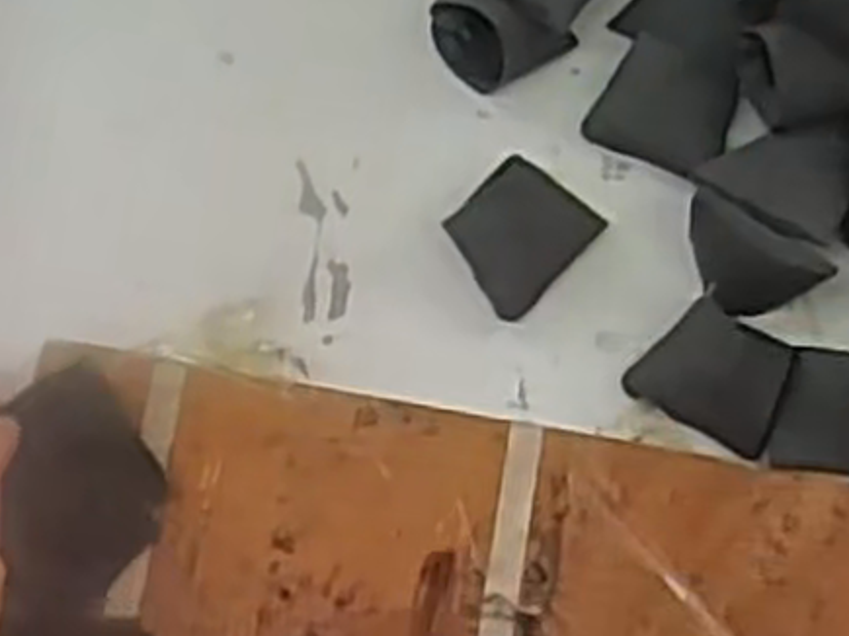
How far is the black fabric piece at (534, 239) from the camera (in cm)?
44.3
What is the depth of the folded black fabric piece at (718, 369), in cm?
42.7
